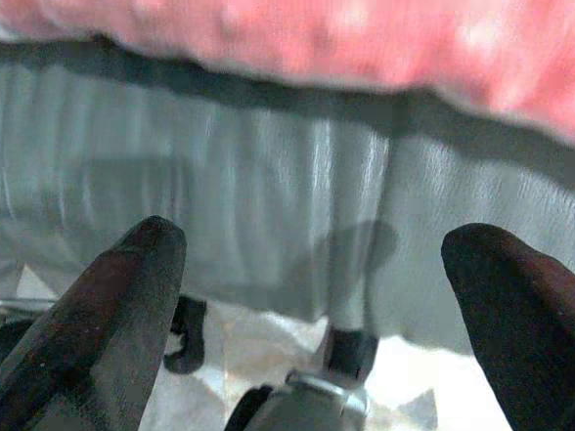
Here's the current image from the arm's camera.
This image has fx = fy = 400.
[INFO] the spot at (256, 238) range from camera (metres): 0.152
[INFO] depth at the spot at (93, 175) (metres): 0.159
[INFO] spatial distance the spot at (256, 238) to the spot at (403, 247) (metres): 0.054
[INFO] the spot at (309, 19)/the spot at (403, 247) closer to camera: spot at (309, 19)
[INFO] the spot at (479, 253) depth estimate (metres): 0.085
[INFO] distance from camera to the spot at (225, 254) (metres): 0.157
